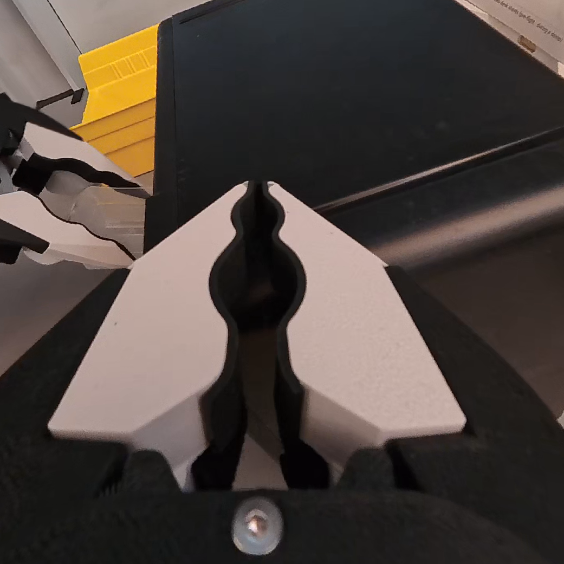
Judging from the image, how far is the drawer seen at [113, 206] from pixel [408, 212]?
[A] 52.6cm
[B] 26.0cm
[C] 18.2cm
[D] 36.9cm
[B]

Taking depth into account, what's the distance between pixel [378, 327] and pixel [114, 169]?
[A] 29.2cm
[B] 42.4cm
[A]

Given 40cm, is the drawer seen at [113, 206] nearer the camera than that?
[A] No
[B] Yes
[B]

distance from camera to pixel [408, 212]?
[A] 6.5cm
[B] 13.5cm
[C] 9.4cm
[B]

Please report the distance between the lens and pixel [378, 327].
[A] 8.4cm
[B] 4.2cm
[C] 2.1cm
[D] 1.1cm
[A]

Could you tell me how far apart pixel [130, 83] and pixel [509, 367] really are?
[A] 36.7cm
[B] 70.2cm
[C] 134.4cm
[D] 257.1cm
[B]

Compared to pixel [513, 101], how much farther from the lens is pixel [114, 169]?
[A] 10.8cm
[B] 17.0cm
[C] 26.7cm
[B]

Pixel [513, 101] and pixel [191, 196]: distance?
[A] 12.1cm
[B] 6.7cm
[A]

